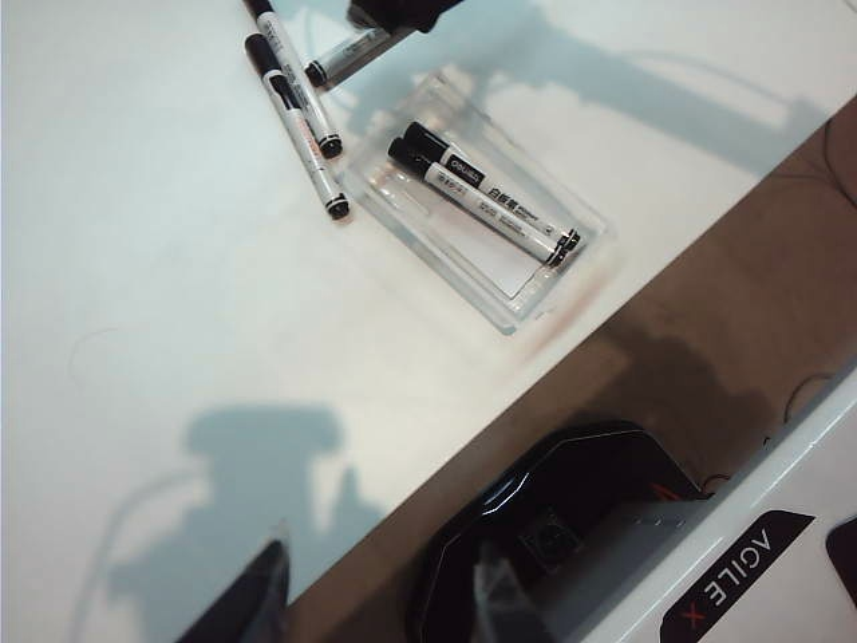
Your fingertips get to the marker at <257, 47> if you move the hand 12 centimetres to the left, 4 centimetres up and 41 centimetres forward.
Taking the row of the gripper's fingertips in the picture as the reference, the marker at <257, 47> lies above it.
